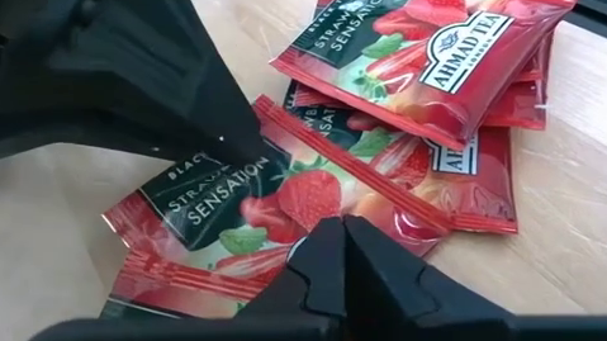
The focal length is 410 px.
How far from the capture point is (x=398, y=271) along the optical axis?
0.074 m

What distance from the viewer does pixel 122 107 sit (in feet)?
0.363

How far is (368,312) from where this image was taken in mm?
82

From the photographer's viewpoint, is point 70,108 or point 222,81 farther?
point 222,81

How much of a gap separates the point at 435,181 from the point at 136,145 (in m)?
0.096

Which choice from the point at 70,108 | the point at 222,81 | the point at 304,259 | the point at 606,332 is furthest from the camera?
the point at 222,81

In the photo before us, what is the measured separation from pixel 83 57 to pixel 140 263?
0.209ft

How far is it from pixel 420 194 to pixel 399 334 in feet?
0.232

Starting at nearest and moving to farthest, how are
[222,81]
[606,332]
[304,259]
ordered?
1. [606,332]
2. [304,259]
3. [222,81]

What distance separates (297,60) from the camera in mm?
155

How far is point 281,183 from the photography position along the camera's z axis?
0.452ft

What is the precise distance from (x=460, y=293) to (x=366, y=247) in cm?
2.2

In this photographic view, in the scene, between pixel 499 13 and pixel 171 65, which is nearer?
pixel 171 65

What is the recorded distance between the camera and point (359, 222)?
101 millimetres

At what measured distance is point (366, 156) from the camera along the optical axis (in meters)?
0.139

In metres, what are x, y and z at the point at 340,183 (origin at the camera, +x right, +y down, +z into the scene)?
(0.012, 0.004, 0.135)

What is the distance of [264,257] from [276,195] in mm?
21

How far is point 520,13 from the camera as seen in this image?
138 millimetres

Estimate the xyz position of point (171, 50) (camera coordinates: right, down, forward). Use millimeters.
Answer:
(-39, -35, 118)

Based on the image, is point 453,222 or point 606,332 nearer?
point 606,332

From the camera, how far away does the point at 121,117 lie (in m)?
0.119

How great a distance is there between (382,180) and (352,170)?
1.0 centimetres

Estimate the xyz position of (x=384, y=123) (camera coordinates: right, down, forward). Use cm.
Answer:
(2.9, -1.7, 14.5)
